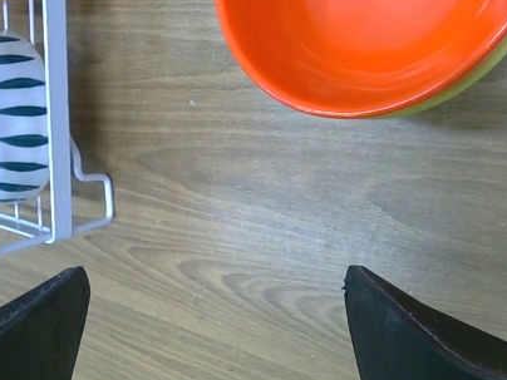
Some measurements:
How far forward of the tool tip is the red-orange bowl located at (354, 13), along the tool axis?
Answer: Still 0.095m.
From the wrist camera view, is the red-orange bowl located at (354, 13) on the gripper's left side?
Answer: no
